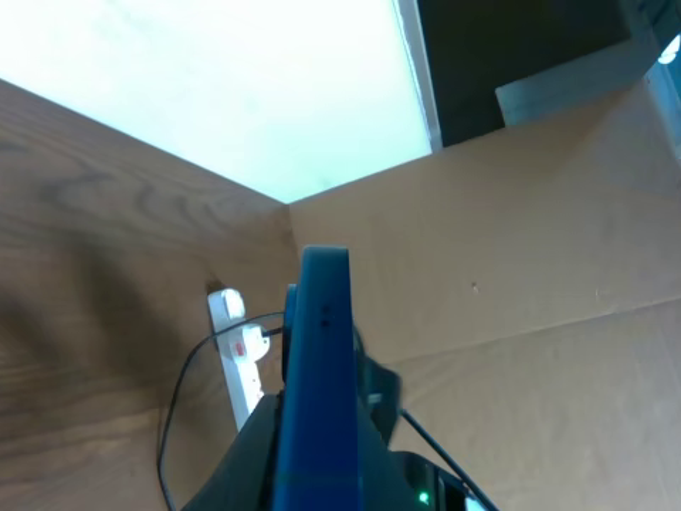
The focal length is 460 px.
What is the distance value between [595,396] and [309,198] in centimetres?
70.3

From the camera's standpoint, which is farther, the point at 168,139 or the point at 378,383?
the point at 168,139

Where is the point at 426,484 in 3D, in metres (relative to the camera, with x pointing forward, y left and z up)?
(0.339, -0.062, -0.168)

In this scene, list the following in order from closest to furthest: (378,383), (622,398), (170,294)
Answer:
(378,383), (170,294), (622,398)

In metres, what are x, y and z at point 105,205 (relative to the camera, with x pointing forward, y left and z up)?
(0.497, 0.261, 0.056)

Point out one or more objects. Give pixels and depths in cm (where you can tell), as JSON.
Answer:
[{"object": "phone", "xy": [319, 383]}, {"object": "cardboard wall", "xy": [539, 270], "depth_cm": 91.8}]

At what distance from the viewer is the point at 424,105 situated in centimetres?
75.8

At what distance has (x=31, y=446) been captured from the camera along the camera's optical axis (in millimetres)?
340

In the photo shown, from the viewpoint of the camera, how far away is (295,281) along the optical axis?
1011 millimetres

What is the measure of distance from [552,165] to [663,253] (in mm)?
249

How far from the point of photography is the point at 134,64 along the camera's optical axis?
1.451 ft

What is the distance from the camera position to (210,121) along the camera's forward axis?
59.9cm

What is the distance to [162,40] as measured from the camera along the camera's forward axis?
42.2cm

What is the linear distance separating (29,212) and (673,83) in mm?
3687

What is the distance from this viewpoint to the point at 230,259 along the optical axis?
2.469 feet

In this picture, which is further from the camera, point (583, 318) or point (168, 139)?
point (583, 318)

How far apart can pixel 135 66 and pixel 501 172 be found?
0.730 meters

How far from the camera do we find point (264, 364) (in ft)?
2.491
